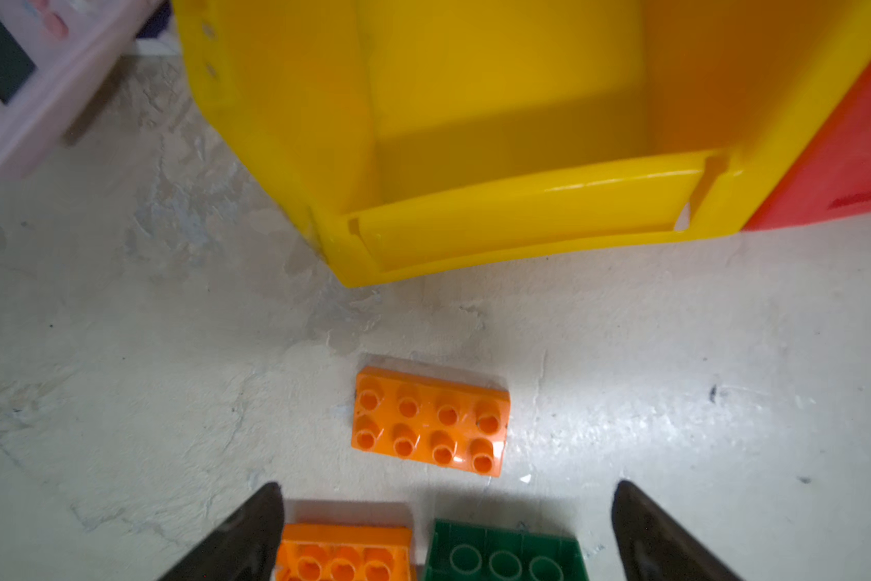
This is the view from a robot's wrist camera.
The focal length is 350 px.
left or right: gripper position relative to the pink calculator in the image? right
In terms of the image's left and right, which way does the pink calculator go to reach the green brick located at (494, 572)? right
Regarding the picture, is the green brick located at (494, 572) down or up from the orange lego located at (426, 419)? down
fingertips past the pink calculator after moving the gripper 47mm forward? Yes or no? No.
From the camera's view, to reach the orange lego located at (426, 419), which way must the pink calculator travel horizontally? right
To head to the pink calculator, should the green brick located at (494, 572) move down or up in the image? up
